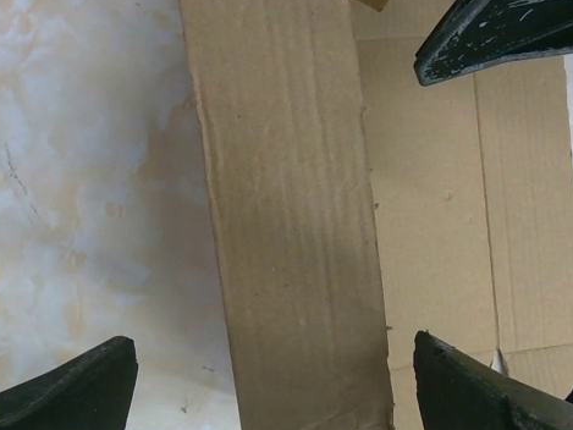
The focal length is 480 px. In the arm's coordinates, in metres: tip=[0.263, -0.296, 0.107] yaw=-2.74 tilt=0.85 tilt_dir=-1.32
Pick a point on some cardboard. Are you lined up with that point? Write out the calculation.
Cardboard: pixel (271, 54)
Spot straight below the gripper: (272, 348)
Offset right in the image ≈ 0.000 m
Offset up in the image ≈ 0.088 m
Image right, in the arm's axes = (cos(yaw), sin(yaw)) = (cos(-2.74), sin(-2.74)) = (-0.920, -0.391)
Image up, in the arm's axes = (-sin(yaw), cos(yaw)) = (0.391, -0.920)
Move = offset right × image right + offset up × image up = 0.000 × (-0.920, -0.391) + 0.088 × (0.391, -0.920) = (0.034, -0.081) m
Goal = tip + move = (0.263, -0.296) + (0.034, -0.081) = (0.297, -0.377) m
Distance to move = √(0.034² + (-0.081)²) = 0.088 m
Lined up (within 0.02 m)? 0.088 ≥ 0.02, so no
